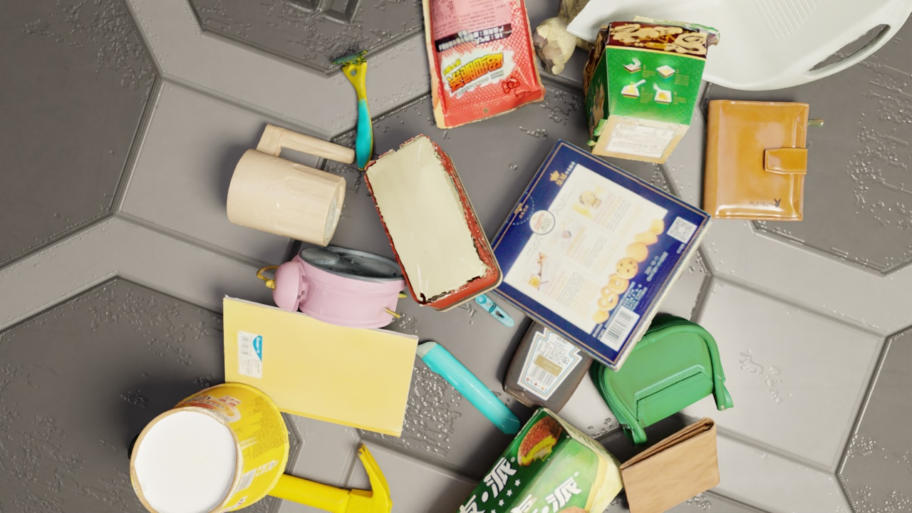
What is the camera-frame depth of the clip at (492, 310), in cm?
73.5
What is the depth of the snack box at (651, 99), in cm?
66.5
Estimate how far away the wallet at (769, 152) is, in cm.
72.3
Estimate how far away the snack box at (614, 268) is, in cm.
68.6
